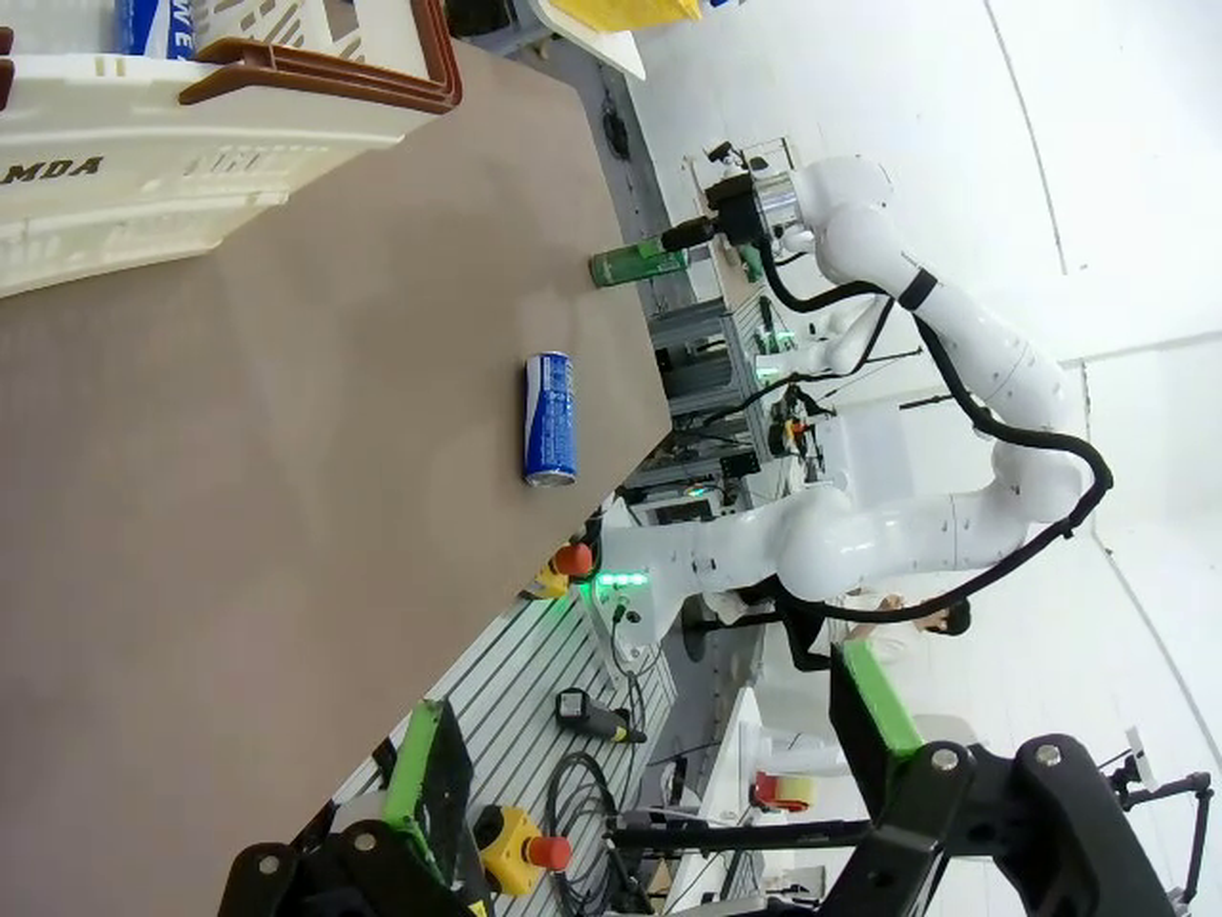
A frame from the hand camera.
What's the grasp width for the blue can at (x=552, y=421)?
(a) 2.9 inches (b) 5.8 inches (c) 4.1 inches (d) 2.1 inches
d
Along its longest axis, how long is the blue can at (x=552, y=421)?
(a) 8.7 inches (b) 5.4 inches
b
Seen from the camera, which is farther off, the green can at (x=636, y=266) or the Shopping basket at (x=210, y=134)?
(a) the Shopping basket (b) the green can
b
